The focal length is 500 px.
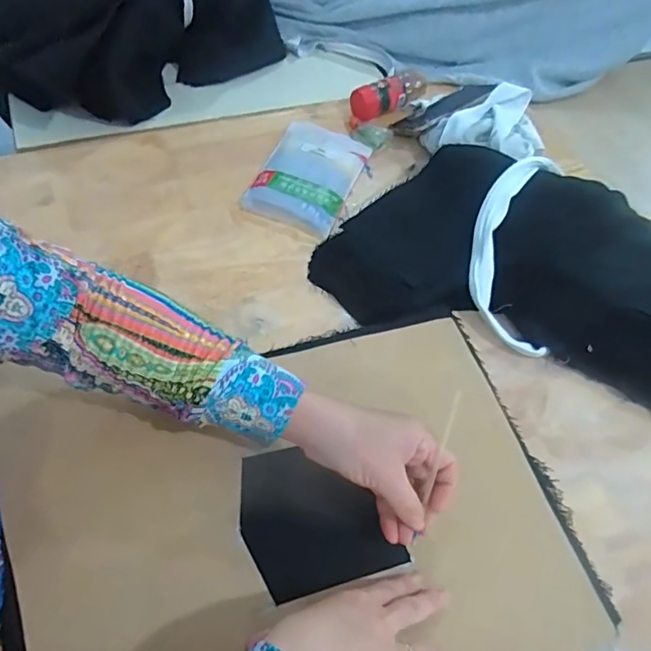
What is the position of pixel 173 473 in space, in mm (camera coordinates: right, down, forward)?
(-124, 123, 398)

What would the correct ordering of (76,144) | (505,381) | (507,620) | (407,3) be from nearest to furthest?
(507,620) → (505,381) → (76,144) → (407,3)

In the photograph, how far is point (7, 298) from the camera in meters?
0.292

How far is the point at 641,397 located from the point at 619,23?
60.6cm

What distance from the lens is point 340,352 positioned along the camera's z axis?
483mm

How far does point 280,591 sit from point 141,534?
11.5 centimetres

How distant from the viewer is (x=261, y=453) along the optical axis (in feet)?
1.376

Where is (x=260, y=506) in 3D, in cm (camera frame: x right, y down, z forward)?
(-5.3, 14.9, 39.5)

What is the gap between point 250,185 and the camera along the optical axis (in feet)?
2.068

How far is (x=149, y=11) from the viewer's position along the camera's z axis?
0.659 metres

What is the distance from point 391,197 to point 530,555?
402mm

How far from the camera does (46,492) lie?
375 millimetres

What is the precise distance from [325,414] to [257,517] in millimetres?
109

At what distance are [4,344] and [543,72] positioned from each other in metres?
0.806

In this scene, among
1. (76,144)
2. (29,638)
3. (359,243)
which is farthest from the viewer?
(76,144)

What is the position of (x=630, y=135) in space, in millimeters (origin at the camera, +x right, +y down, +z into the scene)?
(440, -271, 764)

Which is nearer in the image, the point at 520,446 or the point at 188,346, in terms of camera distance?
the point at 188,346

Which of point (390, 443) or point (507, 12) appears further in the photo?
point (507, 12)

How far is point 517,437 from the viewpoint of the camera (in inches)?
17.85

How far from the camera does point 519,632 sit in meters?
0.358

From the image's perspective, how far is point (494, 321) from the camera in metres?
0.537

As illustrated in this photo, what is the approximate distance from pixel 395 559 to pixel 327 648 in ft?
0.426

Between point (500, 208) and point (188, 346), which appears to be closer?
point (188, 346)
